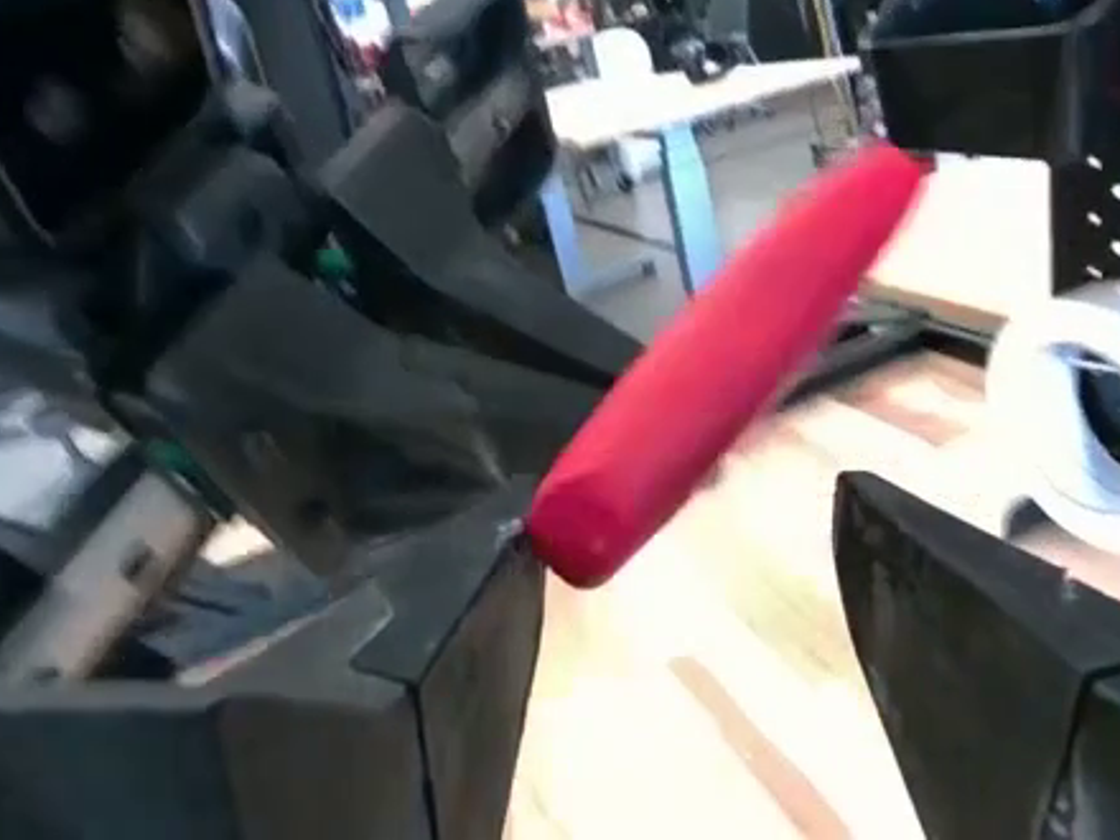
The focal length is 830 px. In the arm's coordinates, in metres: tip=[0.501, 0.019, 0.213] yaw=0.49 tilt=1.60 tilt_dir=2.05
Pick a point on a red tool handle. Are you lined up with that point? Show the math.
Red tool handle: at (721, 360)
Where the gripper would land if lowered straight down: below the image
Gap right in the image ≈ 0.008 m
Gap up in the image ≈ -0.015 m (measured parallel to the ground, though from here the point appears above the landing spot)
Image right, in the arm's axes = (cos(yaw), sin(yaw)) = (cos(0.49), sin(0.49)) = (0.882, 0.471)
Image up, in the arm's axes = (-sin(yaw), cos(yaw)) = (-0.471, 0.882)
Move = gap right × image right + gap up × image up = 0.008 × (0.882, 0.471) + (-0.015) × (-0.471, 0.882) = (0.014, -0.009) m
New position = tip + move = (0.501, 0.019) + (0.014, -0.009) = (0.515, 0.010) m
Distance to move = √(0.014² + (-0.009)²) = 0.017 m
Lined up (within 0.02 m)? 0.017 < 0.02, so yes
